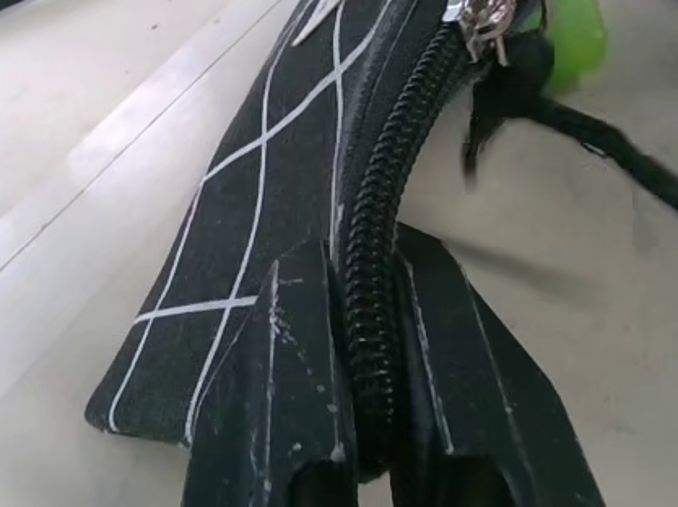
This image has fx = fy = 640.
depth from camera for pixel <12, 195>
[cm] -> 22
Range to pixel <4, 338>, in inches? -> 7
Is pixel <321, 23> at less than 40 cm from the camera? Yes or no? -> yes
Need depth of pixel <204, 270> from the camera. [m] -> 0.16
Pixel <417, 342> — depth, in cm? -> 7
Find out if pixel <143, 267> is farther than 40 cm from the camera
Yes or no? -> no
